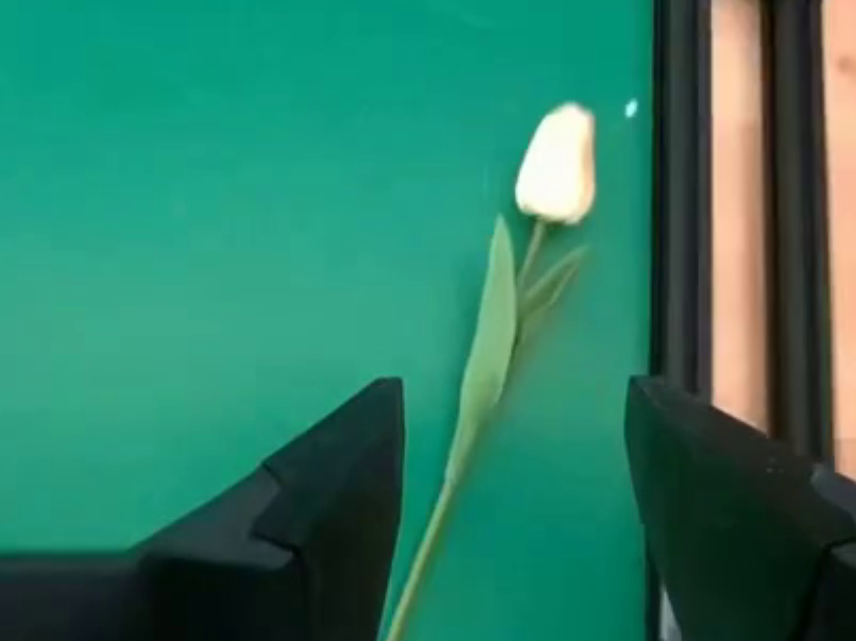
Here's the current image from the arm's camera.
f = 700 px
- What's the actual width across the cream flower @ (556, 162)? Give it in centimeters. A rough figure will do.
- 3 cm
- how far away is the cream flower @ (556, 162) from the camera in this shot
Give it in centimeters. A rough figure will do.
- 30 cm
